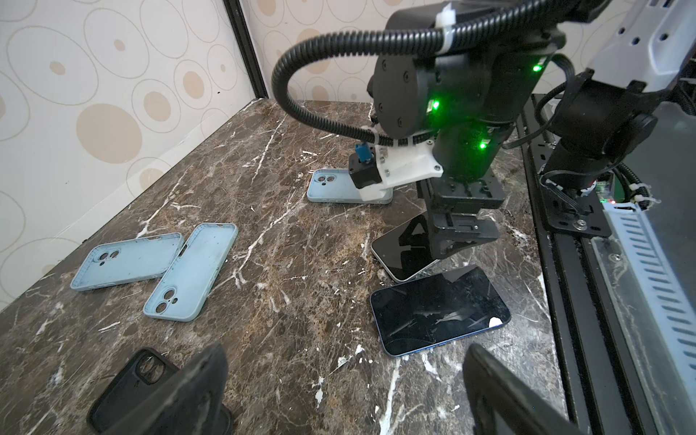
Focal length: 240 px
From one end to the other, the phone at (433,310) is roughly 14 centimeters.
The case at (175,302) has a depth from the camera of 33 centimeters.
